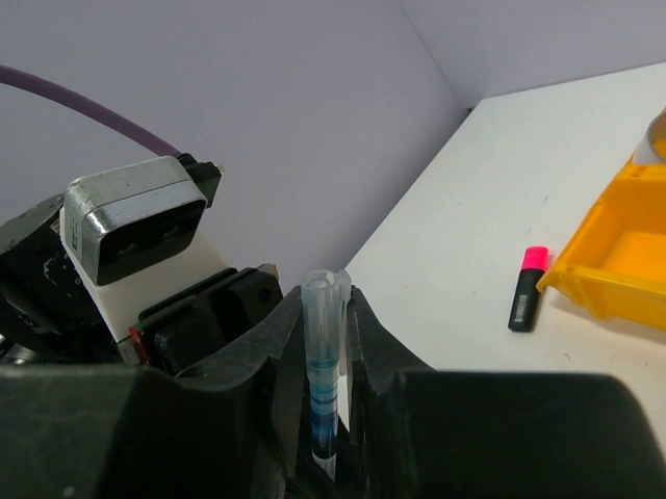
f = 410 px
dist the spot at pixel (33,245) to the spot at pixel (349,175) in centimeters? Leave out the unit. 64.1
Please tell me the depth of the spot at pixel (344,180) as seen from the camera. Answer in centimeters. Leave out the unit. 78.6
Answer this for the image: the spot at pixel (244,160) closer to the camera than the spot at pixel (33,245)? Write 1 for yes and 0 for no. 0
